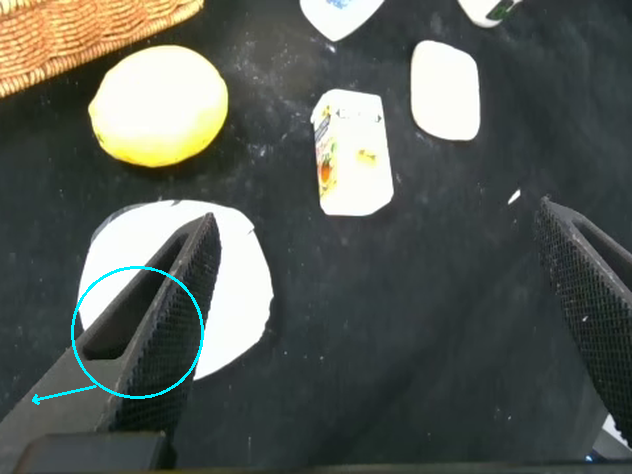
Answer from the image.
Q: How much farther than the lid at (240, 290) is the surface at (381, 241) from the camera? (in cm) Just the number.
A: 5.7
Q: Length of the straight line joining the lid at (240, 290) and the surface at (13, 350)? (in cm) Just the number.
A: 11.9
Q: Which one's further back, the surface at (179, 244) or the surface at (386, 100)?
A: surface at (386, 100)
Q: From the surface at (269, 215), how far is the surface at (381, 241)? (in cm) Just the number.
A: 8.7
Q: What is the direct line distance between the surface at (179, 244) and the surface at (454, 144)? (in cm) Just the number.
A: 31.8
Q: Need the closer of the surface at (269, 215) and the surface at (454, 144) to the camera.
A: surface at (269, 215)
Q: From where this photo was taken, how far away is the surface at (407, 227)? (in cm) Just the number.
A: 33.2
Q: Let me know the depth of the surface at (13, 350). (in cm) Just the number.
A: 22.9
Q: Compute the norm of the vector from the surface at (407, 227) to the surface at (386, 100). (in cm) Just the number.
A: 11.2
